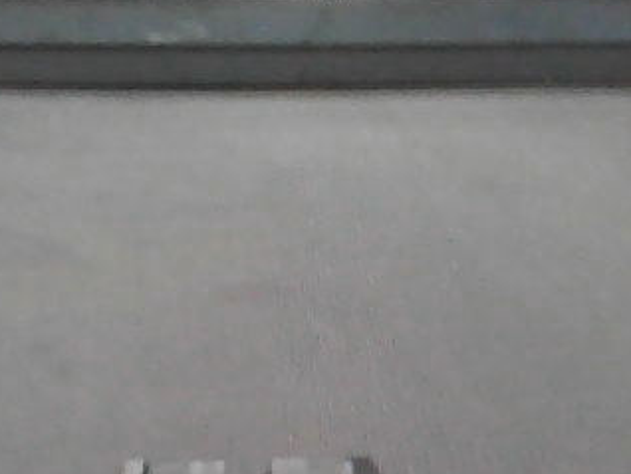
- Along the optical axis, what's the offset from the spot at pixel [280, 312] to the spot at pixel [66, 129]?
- 0.305 m.
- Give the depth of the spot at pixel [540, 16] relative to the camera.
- 0.987 m.
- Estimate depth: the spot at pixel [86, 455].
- 0.398 m.
